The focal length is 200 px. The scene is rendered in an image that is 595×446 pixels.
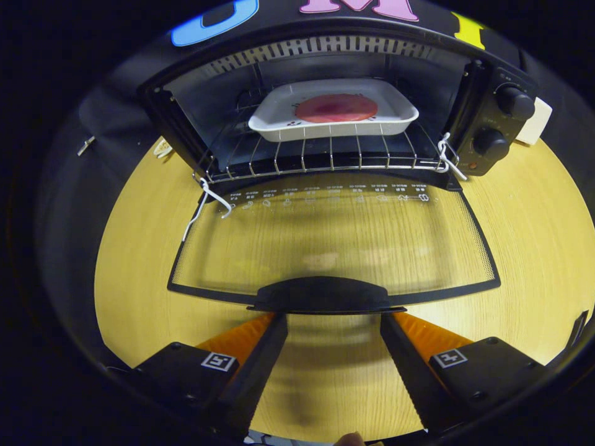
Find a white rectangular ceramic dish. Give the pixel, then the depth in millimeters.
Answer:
(333, 118), 157 millimeters

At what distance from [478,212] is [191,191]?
1.209 ft

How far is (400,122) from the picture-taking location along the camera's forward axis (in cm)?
12.6

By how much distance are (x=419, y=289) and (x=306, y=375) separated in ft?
0.43

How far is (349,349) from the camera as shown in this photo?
0.426 feet

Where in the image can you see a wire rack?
(330, 155)

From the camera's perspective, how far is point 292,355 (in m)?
0.14

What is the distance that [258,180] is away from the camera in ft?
0.65

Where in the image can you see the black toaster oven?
(491, 104)

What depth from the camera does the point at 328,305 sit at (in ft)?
0.38

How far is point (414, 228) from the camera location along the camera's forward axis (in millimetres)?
166

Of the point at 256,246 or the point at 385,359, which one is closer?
the point at 385,359

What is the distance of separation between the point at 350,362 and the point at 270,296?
9.3 cm

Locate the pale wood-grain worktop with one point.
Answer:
(540,229)

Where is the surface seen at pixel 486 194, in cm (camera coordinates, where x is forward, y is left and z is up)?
(16.9, -23.1, 4.6)

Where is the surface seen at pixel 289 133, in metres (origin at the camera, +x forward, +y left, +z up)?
(0.151, 0.009, 0.083)

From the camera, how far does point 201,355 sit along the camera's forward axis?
6.8cm

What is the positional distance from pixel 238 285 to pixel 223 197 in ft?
0.39

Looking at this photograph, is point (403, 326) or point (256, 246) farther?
point (256, 246)

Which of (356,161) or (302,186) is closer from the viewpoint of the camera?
(356,161)

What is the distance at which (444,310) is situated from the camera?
0.13 m
